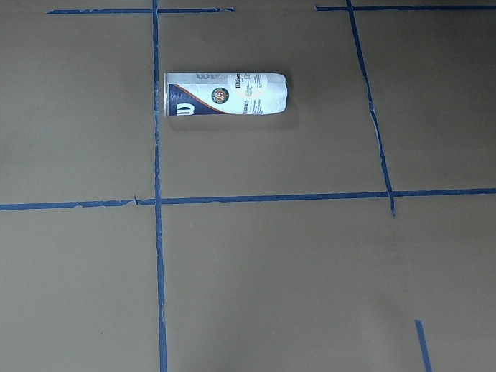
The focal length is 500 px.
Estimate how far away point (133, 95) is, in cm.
91.6
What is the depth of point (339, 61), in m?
0.966
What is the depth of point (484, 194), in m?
0.869
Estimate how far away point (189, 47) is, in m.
0.962
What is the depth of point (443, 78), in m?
0.960
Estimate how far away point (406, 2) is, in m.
1.029
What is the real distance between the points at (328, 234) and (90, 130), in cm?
44.7
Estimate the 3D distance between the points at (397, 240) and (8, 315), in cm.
63.2
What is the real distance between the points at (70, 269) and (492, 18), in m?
0.961
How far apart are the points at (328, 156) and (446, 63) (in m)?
0.326
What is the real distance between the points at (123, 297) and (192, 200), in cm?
19.1
